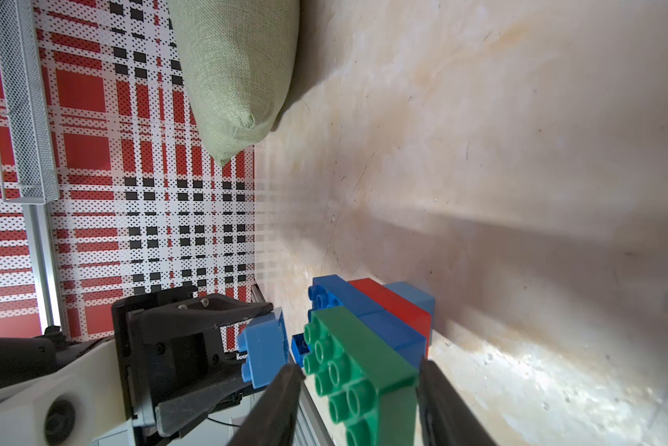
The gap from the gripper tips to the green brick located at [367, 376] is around 0.4 inches.
